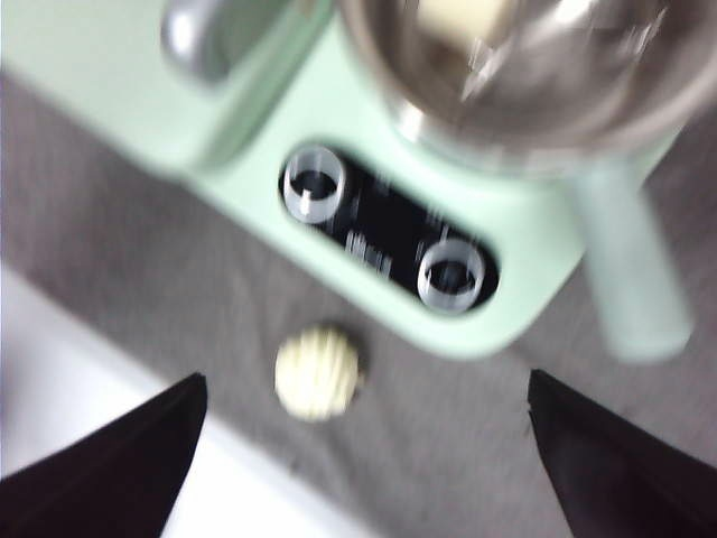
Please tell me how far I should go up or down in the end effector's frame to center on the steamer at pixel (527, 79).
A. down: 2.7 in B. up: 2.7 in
B

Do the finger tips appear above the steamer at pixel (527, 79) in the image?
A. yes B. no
B

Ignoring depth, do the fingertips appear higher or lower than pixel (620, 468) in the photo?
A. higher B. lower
A

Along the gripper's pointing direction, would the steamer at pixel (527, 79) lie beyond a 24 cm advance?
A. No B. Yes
A

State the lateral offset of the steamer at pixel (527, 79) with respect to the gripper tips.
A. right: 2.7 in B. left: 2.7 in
A

